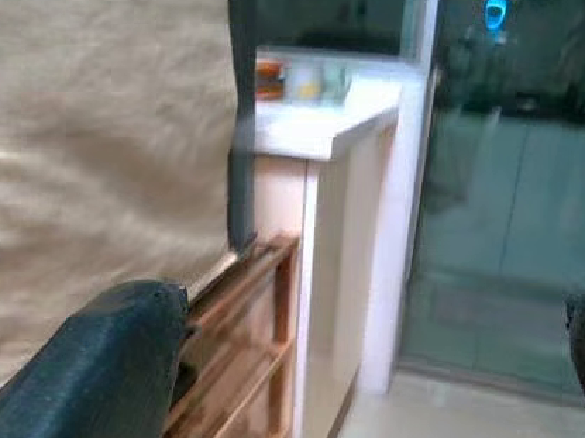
how much farther is the white counter @ column 317, row 123 compared to the beige cloth @ column 83, row 123
A) 31.8cm
B) 50.1cm
B
In this picture, how far from the camera is the spot at column 412, row 199?
A) 129.5cm
B) 195.4cm
A
Which lies at the greater depth: the spot at column 420, row 119 or the spot at column 35, row 82?
A) the spot at column 420, row 119
B) the spot at column 35, row 82
A
How far is the spot at column 219, row 195 from me, looking through this camera?
A) 35.9cm
B) 62.3cm
B
Less than 4cm between the lens and the spot at column 164, row 337?
A) No
B) Yes
A
Can you tell how far the spot at column 100, row 433 is from the camera?
A) 3.1cm
B) 1.5cm
C) 6.7cm
D) 14.2cm
C
the depth at the spot at column 40, row 292?
A) 21.6cm
B) 74.3cm
C) 11.6cm
D) 40.1cm
D
How far is it from the white counter @ column 317, row 123 over to the beige cloth @ column 83, row 123?
A) 84.6cm
B) 54.0cm
B
